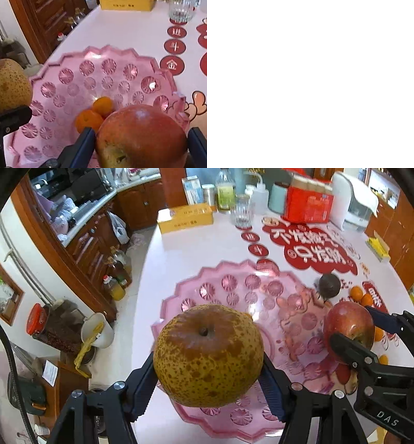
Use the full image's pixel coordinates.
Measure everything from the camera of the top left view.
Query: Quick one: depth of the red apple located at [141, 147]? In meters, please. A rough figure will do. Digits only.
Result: 0.09
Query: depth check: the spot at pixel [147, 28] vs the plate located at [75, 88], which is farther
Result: spot at pixel [147, 28]
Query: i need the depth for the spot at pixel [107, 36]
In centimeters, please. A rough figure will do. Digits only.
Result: 45
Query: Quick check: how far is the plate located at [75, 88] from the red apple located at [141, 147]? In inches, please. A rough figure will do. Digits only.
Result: 9
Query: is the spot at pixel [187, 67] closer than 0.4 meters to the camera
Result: yes
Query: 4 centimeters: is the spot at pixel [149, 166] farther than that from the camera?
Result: yes
